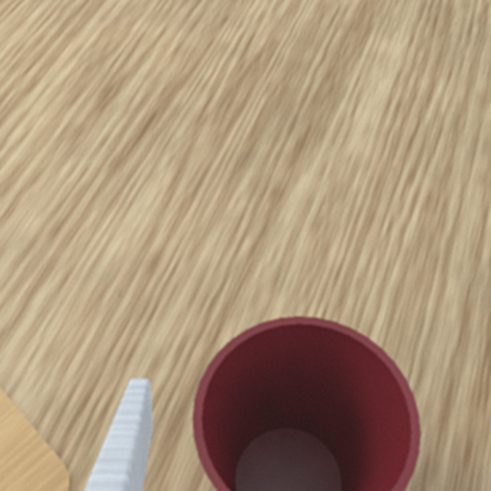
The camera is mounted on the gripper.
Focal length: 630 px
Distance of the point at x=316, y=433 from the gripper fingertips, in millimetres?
Estimated at 110 mm.
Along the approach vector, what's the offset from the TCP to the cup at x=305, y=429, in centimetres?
About 8 cm.
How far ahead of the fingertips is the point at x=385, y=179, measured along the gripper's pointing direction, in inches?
About 8 in, forward only.
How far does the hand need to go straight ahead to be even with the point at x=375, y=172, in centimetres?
22 cm in the pointing direction.
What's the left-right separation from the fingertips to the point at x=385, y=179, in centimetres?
Maybe 7 cm right.
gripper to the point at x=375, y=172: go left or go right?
The answer is right.
